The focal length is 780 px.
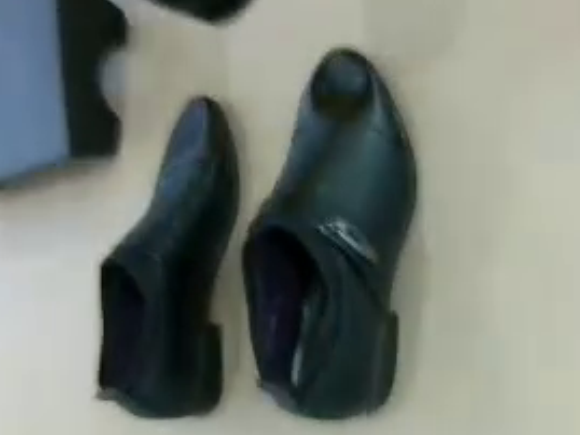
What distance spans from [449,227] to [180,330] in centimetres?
21.4

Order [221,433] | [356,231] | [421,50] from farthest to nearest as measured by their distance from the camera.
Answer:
[221,433]
[421,50]
[356,231]

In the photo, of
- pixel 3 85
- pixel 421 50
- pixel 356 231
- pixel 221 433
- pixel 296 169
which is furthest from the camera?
pixel 3 85

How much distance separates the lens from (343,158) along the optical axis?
53.1cm

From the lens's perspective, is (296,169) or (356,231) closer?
(356,231)

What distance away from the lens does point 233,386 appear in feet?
2.009

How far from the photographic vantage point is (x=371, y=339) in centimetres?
49.5

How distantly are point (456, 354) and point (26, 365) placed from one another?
1.618ft

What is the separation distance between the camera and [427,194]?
0.544 m

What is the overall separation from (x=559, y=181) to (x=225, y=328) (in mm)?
293

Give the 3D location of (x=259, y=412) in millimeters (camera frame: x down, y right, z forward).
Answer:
(151, -24, 593)

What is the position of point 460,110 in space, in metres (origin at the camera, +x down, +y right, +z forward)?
(-0.077, 0.119, 0.541)

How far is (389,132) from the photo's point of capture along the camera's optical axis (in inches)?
21.45

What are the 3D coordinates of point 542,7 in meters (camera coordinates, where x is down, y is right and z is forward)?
(-0.151, 0.174, 0.518)

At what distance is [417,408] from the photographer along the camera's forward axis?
0.511 metres

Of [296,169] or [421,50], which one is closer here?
[296,169]

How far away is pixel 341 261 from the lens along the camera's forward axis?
0.485m

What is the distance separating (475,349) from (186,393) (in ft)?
0.739

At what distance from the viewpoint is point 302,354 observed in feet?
1.615

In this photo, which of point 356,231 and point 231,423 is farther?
point 231,423

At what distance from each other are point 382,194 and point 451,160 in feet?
0.188

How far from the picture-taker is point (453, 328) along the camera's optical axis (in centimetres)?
50.8
